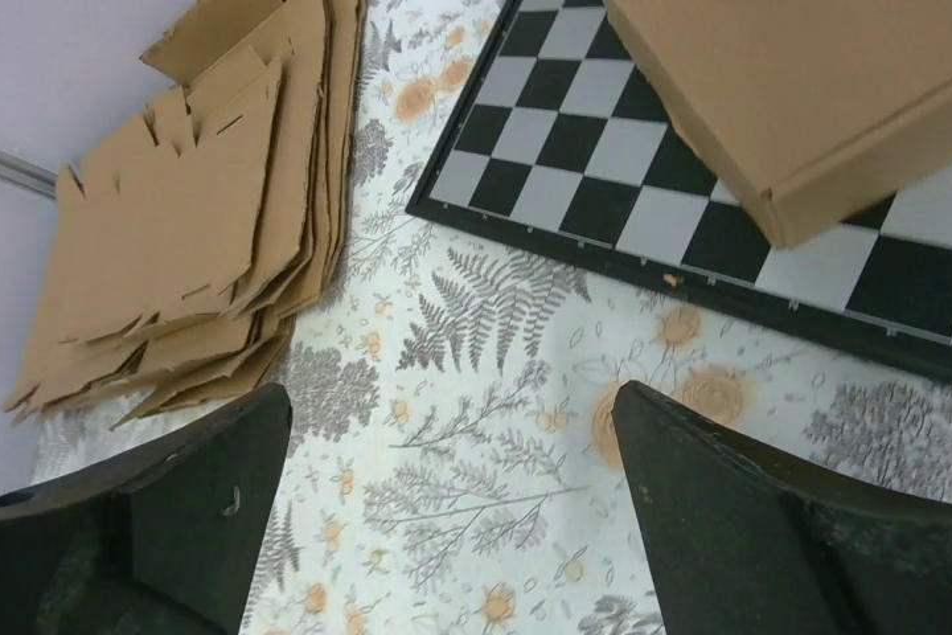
**Question:** Would a person carrying the chessboard at pixel (x=563, y=175) over to the box at pixel (x=829, y=95) have to move it toward the right or the left side of the photo? Answer in JSON.
**Answer:** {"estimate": "right"}

**Question:** To reach the box at pixel (x=829, y=95), which is stationary, would the chessboard at pixel (x=563, y=175) move closer to the camera or farther from the camera? Answer in JSON.
**Answer:** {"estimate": "closer"}

